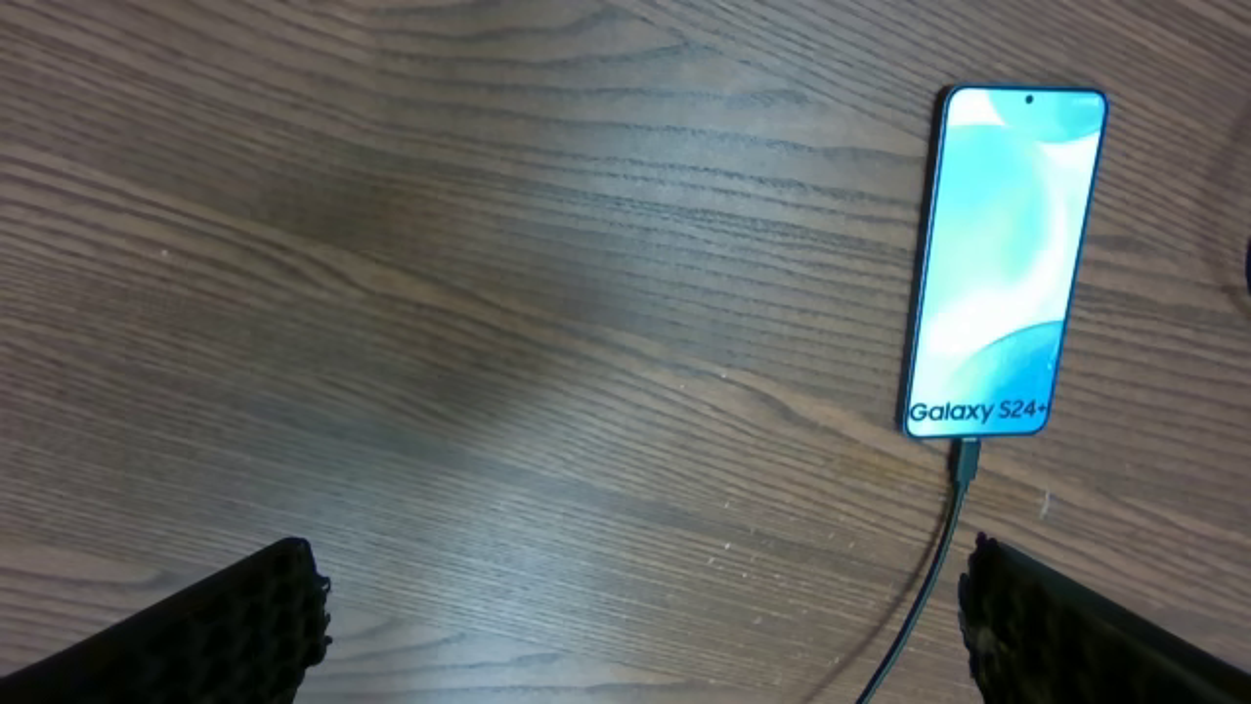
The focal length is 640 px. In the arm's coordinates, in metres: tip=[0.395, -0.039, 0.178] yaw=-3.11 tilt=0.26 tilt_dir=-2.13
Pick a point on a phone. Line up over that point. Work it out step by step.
Phone: at (1019, 147)
Where the gripper would land: (562, 330)
Gap right in the image ~ 0.197 m
Gap up in the image ~ 0.078 m
Image right, in the arm's axes = (cos(yaw), sin(yaw)) = (cos(-3.11), sin(-3.11)) = (-1.000, -0.032)
Image up, in the arm's axes = (-sin(yaw), cos(yaw)) = (0.032, -1.000)
Move = gap right * image right + gap up * image up = 0.197 * (-1.000, -0.032) + 0.078 * (0.032, -1.000) = (-0.195, -0.084) m
Target = tip + move = (0.395, -0.039) + (-0.195, -0.084) = (0.200, -0.123) m
Length of the move = sqrt((-0.195)**2 + (-0.084)**2) = 0.212 m
Already lined up (within 0.02 m)? 0.212 >= 0.02, so no
